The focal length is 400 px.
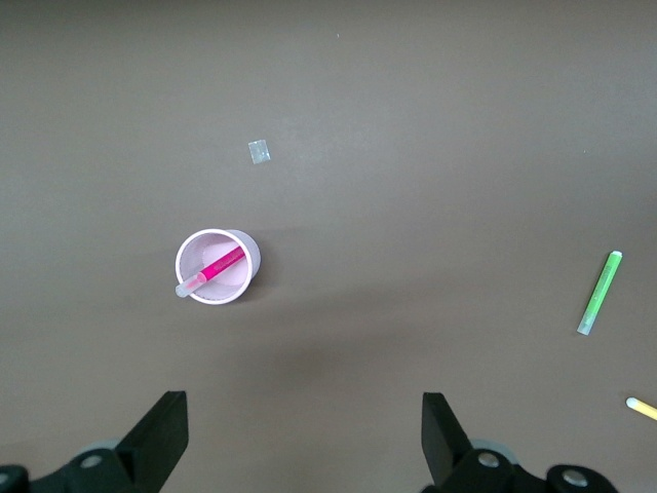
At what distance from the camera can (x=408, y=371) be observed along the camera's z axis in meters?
0.588

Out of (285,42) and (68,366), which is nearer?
(285,42)

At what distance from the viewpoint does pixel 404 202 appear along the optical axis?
0.562 metres

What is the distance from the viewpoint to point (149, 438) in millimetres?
118

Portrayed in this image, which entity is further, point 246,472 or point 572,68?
point 246,472

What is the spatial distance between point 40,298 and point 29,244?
7.6cm

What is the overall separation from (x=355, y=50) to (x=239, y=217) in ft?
0.906

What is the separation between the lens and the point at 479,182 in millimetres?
563

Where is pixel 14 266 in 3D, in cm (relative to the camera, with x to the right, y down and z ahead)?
(-44.0, 2.2, 54.8)

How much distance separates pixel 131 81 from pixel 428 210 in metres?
0.440

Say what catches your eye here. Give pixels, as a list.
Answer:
- pink cup (248, 262)

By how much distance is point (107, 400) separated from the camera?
1.883 ft

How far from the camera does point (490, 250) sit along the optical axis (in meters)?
0.574

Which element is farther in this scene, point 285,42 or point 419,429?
point 419,429

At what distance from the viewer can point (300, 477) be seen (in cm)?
59.9

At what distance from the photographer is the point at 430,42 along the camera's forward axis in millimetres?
539

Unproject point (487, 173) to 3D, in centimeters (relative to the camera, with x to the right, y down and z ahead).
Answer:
(22.0, -11.0, 56.2)

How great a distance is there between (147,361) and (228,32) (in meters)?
0.470
